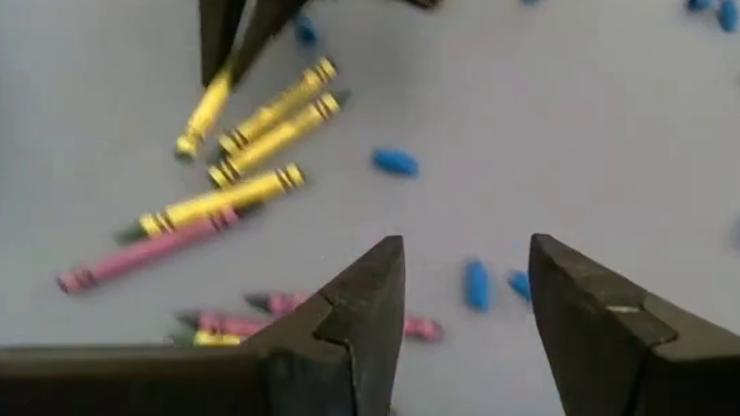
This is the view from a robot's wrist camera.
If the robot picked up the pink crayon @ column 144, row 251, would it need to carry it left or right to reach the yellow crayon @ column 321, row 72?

right

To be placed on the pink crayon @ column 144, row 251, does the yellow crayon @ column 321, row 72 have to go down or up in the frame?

down

